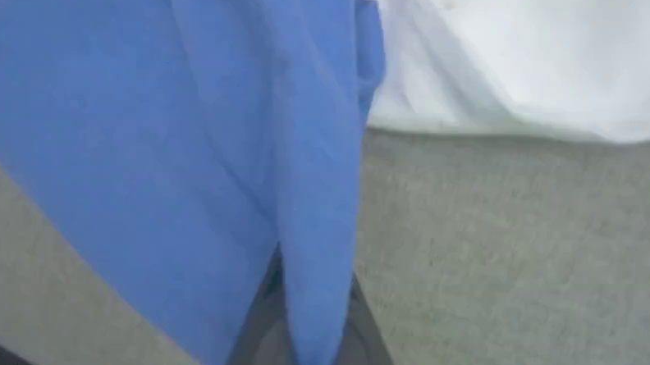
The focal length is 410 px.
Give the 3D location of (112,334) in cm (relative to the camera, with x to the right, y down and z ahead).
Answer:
(-8.8, 6.3, 16.0)

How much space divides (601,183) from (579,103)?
0.028m

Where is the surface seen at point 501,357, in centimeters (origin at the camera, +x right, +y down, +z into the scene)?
(5.7, 5.7, 13.3)

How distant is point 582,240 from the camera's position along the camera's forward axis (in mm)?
136

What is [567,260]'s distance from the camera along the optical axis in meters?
0.135

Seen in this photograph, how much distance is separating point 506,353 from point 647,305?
0.152 ft

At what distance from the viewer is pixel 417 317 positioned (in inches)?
5.37

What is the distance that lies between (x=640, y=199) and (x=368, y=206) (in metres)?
0.088

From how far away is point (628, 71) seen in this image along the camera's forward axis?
13.2 centimetres

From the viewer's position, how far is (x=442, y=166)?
0.143 meters

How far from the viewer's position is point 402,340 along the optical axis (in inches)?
5.36

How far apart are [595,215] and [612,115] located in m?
0.032

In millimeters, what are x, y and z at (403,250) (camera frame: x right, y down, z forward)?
(27, 23, 140)

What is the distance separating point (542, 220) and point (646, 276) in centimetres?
3.6

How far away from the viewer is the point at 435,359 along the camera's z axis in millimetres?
134

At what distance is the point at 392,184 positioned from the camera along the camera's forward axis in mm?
143

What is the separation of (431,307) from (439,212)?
0.032 m

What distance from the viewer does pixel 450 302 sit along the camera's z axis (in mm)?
136
